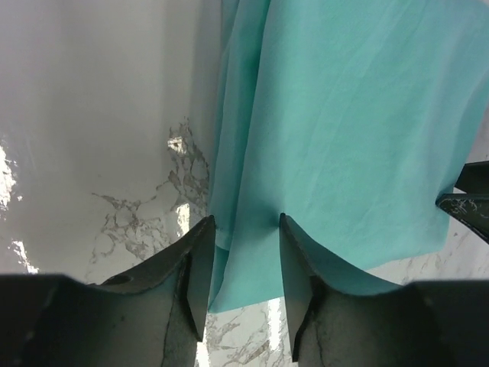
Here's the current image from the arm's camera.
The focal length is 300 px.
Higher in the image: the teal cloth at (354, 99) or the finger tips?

the teal cloth at (354, 99)

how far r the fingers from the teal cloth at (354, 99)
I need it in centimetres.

10.4

